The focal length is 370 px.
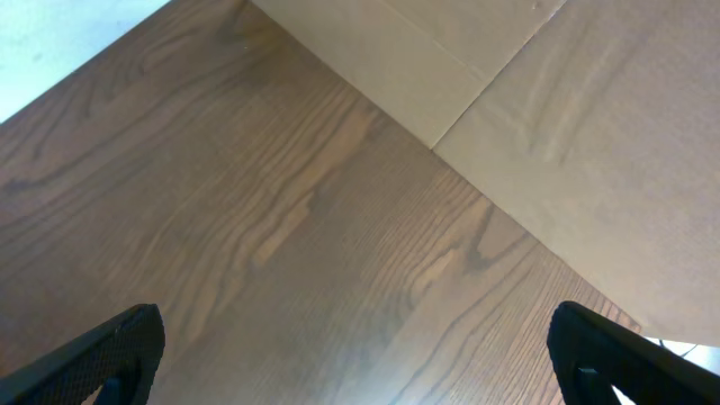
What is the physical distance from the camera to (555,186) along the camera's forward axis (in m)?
0.396

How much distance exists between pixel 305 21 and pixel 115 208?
33.9cm

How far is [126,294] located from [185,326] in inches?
3.06

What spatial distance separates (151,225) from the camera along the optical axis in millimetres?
442

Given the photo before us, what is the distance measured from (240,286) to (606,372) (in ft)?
1.373

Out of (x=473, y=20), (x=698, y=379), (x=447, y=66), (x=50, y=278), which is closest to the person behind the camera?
(x=698, y=379)

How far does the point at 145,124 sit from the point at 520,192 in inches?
19.11

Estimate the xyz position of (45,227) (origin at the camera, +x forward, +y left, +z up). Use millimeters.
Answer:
(424, 365, -32)

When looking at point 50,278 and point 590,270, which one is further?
point 590,270

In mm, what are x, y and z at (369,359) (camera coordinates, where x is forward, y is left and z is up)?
(440, -16, -191)

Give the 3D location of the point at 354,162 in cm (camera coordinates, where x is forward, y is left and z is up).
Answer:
(49.9, 0.2, 5.2)

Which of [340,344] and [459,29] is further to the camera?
[340,344]

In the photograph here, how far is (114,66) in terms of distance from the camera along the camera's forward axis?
48.4 cm

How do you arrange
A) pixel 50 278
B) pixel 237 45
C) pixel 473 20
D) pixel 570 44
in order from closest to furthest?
pixel 570 44
pixel 473 20
pixel 50 278
pixel 237 45

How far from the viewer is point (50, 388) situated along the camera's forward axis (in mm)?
61

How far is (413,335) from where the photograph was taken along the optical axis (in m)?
0.454

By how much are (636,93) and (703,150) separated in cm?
6.2

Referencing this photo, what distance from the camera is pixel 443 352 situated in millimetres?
454

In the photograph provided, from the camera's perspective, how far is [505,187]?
1.515 ft

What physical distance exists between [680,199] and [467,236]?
23.3cm

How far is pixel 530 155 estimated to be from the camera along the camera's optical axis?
0.387m

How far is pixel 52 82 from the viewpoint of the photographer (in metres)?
0.464

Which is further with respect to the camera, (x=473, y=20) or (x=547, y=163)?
(x=547, y=163)
